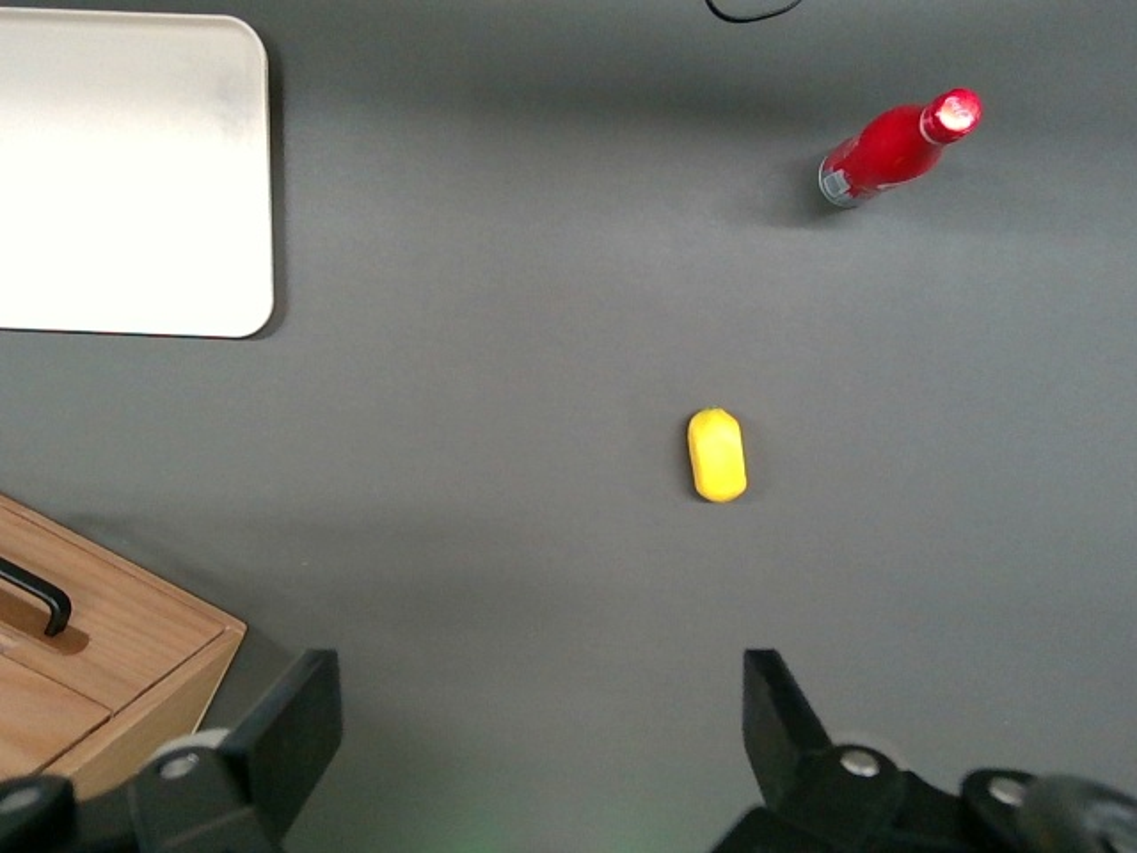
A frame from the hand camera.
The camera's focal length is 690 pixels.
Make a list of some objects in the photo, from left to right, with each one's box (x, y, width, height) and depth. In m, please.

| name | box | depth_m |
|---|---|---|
| white tray | [0, 9, 274, 329] | 0.593 |
| wooden drawer box | [0, 496, 245, 302] | 0.548 |
| yellow block | [688, 409, 58, 94] | 0.576 |
| red bottle | [819, 89, 163, 119] | 0.444 |

